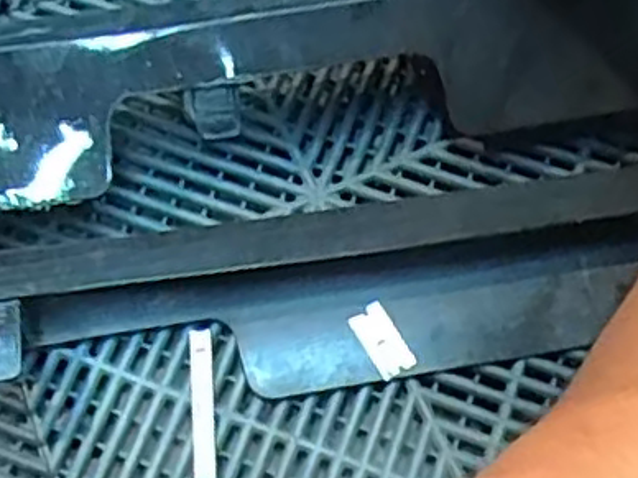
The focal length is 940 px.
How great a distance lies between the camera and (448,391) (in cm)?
52.0

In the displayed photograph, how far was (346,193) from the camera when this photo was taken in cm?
56.2

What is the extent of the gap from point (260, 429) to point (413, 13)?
0.244m

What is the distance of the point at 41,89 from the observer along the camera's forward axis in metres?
0.507

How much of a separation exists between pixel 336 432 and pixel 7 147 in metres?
0.237

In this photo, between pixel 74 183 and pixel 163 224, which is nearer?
pixel 74 183

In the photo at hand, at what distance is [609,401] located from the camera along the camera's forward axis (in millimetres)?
186

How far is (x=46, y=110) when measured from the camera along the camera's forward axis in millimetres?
509

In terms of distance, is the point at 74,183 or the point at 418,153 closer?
the point at 74,183

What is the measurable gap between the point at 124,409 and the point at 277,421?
0.277 feet

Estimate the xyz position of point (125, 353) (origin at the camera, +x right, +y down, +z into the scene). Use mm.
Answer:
(-108, 64, 522)

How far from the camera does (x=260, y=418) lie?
1.694ft

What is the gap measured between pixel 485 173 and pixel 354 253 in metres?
0.110

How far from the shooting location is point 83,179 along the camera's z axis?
50.5 centimetres

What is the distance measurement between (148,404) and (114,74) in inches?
7.27

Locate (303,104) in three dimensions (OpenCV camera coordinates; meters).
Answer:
(-0.010, -0.083, 0.585)

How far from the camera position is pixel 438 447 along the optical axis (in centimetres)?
50.9

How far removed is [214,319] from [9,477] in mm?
140

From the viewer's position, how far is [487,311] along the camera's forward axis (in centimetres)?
53.2

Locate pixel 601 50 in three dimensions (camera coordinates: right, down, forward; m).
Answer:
(0.160, -0.107, 0.548)
